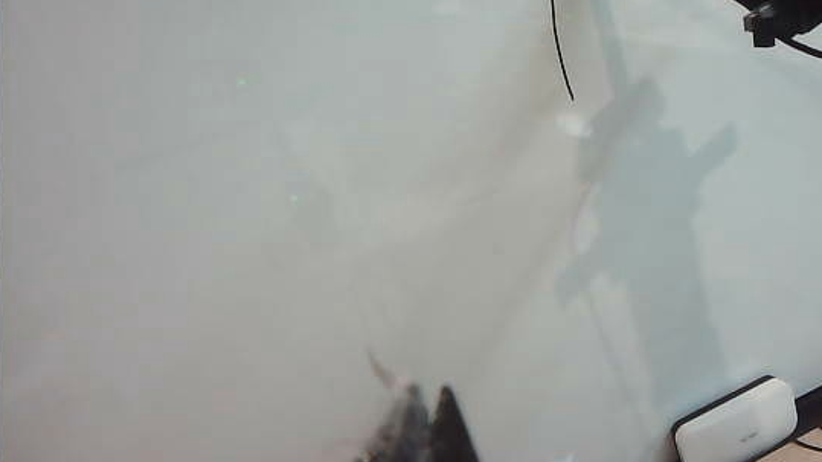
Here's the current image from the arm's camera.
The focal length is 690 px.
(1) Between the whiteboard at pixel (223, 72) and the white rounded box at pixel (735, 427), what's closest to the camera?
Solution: The closer one is the whiteboard.
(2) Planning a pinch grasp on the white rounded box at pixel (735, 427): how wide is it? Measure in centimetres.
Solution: Probably around 6.6 cm.
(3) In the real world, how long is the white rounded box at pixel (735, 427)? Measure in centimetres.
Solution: It comes to about 13.5 cm.
